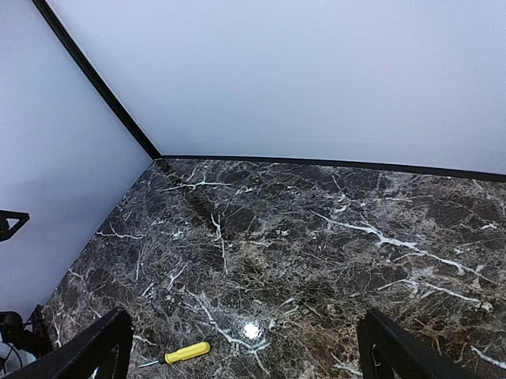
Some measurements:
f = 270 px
Relative to where the jaws point in the wrist view, the screwdriver located at (186, 353) is 300 millimetres down.
To be level with the screwdriver located at (186, 353), the gripper must still advance 157 millimetres.
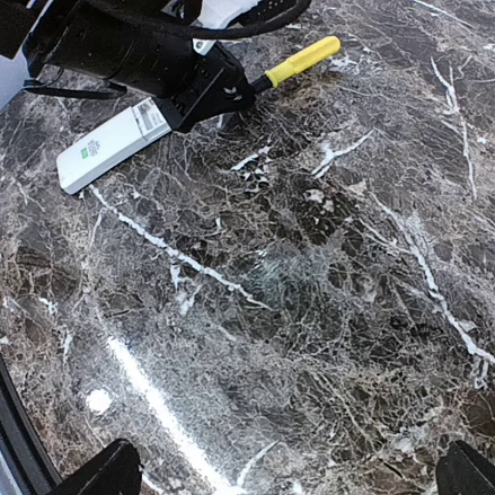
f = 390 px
Relative to where the jaws point in the wrist view, the yellow-handled screwdriver located at (320, 50) is 136 millimetres up.
To be level with the yellow-handled screwdriver located at (320, 50), the gripper must still advance 326 millimetres.
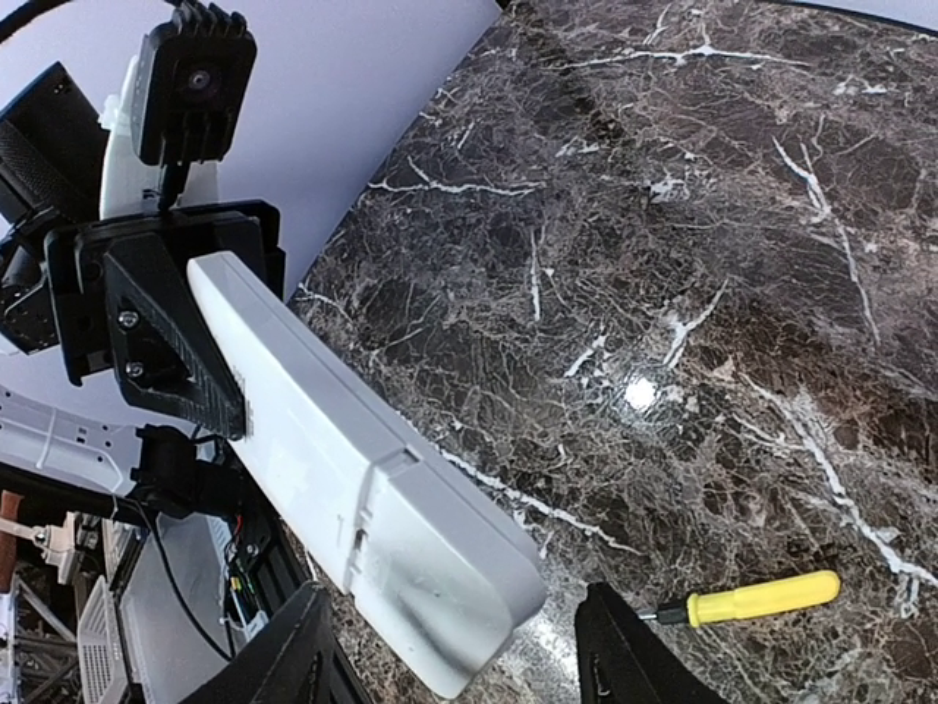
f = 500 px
Relative to where the jaws point in the wrist view, the screwdriver located at (818, 587) is 96 millimetres down.
To be level with the screwdriver located at (818, 587), the gripper must still advance 55 millimetres.
